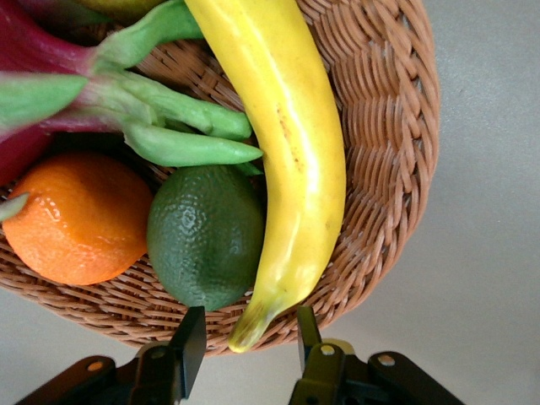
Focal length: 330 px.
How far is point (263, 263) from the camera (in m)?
0.161
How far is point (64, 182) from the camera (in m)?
0.153
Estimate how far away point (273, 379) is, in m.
0.298
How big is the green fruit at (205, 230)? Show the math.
Actual size ~ 7.3 cm
Opposite edges: (205, 165), (205, 308)
Apparent size = 308 - 165 = 143 px
